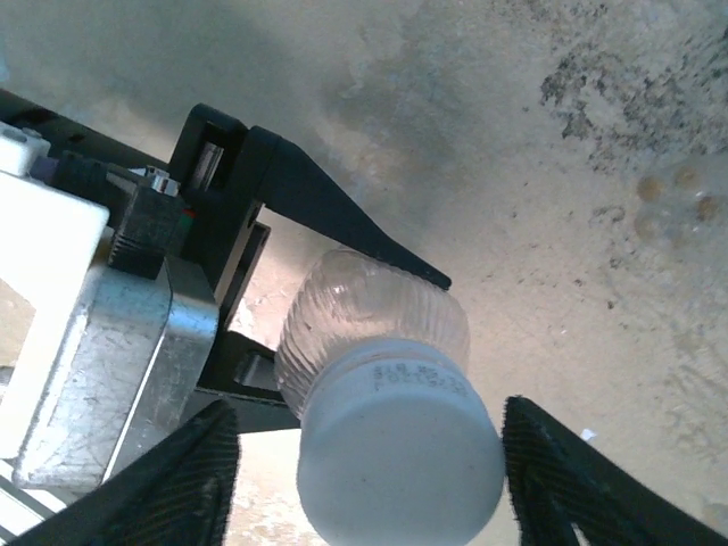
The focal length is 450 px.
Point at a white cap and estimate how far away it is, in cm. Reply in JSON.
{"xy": [400, 463], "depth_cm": 8.3}
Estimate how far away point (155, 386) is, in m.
0.082
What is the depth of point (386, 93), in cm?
26.9
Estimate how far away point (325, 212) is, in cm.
14.6
